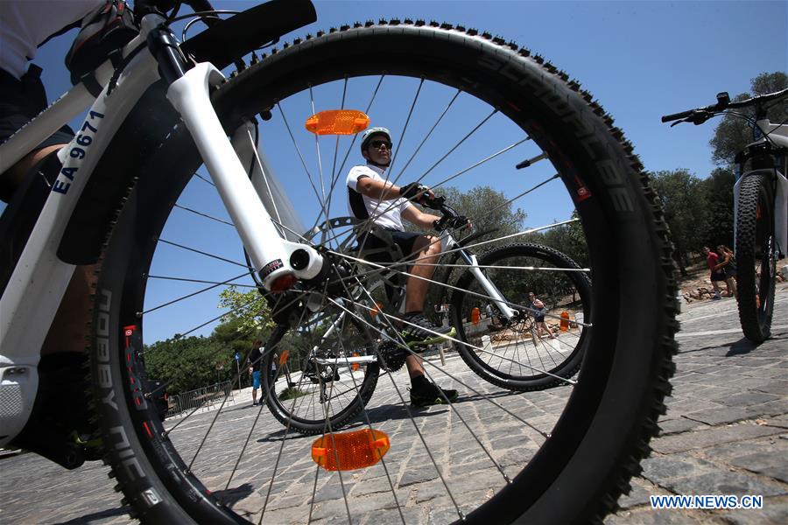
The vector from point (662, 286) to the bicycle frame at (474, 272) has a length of 198 cm.
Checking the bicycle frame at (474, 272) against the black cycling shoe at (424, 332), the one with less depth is the black cycling shoe.
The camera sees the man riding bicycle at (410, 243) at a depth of 265 cm.
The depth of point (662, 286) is 106 cm.
